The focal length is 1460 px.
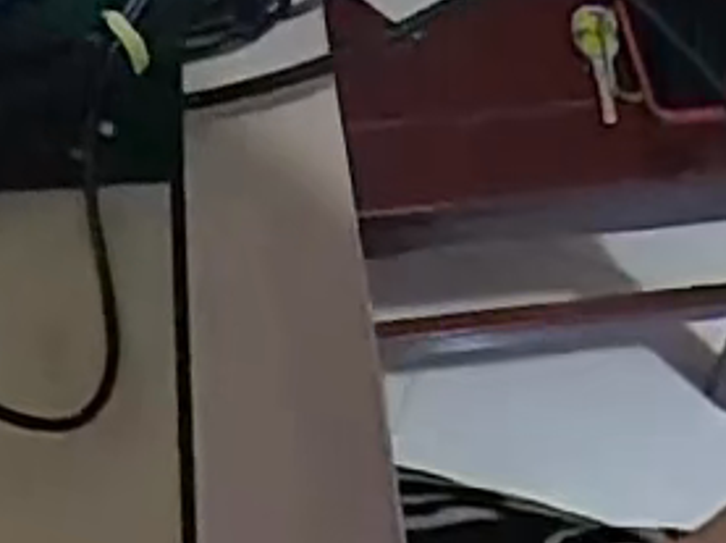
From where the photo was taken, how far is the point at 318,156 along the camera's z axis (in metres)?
0.464

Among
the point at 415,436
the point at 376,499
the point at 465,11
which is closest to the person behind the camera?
the point at 376,499

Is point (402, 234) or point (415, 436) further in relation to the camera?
point (415, 436)

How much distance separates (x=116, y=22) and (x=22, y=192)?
0.197 feet

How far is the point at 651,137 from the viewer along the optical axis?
874mm

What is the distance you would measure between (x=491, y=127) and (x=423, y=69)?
54 mm

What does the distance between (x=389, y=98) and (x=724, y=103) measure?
200mm

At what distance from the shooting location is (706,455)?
133.8 centimetres

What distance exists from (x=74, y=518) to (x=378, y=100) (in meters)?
0.453

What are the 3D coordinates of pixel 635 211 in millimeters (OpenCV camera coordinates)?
(169, -38, 922)

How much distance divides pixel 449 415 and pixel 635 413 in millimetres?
162

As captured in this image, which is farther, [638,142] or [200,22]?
[638,142]

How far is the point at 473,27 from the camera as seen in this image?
0.867 m

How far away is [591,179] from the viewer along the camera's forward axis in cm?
88.3

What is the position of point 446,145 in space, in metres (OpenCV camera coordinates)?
(0.049, -0.074, 0.861)

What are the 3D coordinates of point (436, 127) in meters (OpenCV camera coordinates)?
(0.043, -0.085, 0.861)

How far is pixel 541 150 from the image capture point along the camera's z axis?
2.868ft

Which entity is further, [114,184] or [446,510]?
[446,510]

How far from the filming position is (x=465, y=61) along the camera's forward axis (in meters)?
0.866

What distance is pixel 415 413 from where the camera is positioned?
50.68 inches

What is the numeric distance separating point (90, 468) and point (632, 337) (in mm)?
858

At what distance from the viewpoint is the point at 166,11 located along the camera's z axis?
455 millimetres

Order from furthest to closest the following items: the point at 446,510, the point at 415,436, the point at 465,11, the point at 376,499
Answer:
the point at 415,436, the point at 465,11, the point at 446,510, the point at 376,499
